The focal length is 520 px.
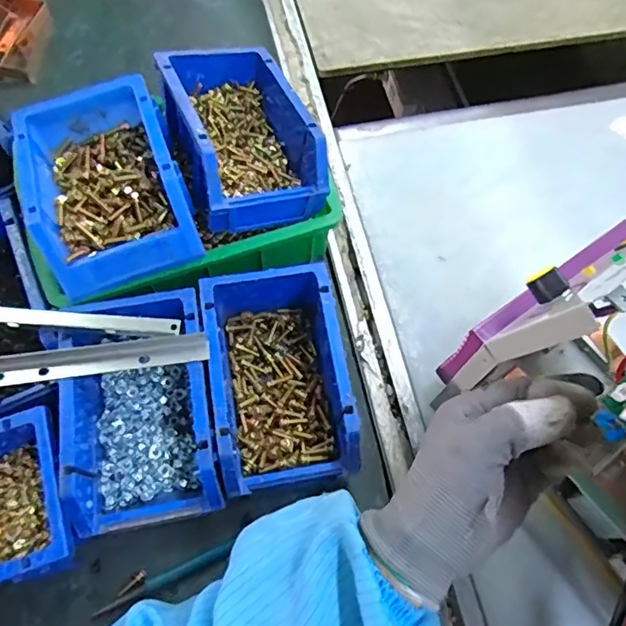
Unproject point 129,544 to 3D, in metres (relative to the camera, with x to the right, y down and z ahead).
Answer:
(-0.136, 0.172, 0.386)

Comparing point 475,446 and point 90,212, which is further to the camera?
point 90,212

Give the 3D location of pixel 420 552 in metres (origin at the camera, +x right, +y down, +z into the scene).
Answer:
(0.055, 0.122, 0.265)

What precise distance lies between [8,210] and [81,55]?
0.854 ft

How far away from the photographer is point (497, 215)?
0.556 m

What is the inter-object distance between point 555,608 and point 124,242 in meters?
0.422

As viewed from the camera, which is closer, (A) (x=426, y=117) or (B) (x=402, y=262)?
(B) (x=402, y=262)

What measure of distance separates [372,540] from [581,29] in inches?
27.62

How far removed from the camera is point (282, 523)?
30.2cm

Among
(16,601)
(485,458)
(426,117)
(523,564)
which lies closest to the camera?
(485,458)

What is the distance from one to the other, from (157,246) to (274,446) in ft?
0.568

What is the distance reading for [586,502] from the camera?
0.366 metres

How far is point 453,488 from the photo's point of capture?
260 millimetres

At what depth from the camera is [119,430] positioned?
401 millimetres

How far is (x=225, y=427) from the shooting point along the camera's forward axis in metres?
0.353

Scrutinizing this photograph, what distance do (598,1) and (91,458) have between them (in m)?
0.823

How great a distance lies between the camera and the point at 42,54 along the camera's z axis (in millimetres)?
565

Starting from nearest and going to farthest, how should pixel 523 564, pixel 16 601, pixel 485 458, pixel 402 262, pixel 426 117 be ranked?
1. pixel 485 458
2. pixel 16 601
3. pixel 523 564
4. pixel 402 262
5. pixel 426 117

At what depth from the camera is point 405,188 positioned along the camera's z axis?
56.2 cm

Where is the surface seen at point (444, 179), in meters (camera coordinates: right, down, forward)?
(0.144, -0.146, 0.568)

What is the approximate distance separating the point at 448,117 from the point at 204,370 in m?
0.442

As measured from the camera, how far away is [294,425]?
41.2 cm

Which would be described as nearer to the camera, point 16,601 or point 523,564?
point 16,601
